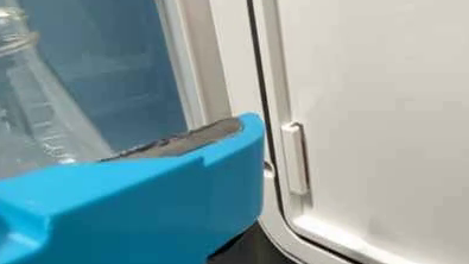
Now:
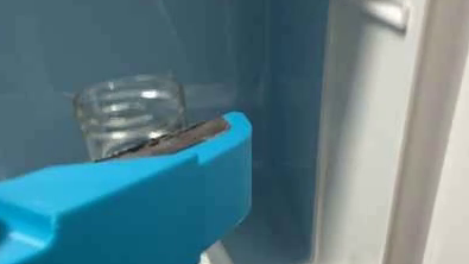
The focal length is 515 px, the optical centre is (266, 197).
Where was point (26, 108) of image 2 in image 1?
out of view
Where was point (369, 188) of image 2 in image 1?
[183, 41]
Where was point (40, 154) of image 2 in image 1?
out of view
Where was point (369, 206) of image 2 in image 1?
[187, 57]
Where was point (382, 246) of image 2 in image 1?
[197, 82]
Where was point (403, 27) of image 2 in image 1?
out of view
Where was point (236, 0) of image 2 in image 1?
out of view
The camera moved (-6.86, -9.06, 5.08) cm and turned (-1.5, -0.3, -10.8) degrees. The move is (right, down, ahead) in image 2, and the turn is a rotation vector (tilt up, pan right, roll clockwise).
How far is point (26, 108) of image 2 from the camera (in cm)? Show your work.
Match in image 1: out of view, so can't triangulate
Depth ~ 34.7 cm
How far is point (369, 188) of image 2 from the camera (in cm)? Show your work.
Match in image 1: (183, 41)
Lens distortion: small
Corrected for the turn = (183, 41) rotated by (1.5, 0.3, 10.8) degrees = (217, 14)
Disparity in y = 14 - 188 = -174 px
Pixels from centre = 14 - 197 = -183 px
Depth = (focal length * move down - pixels from centre * move ahead) / disparity = (515 * (-9.06) - (-183) * 5.08) / (-174) = (-4665.9 - (-929.64)) / (-174) = -3736.26 / (-174) = 21.5 cm
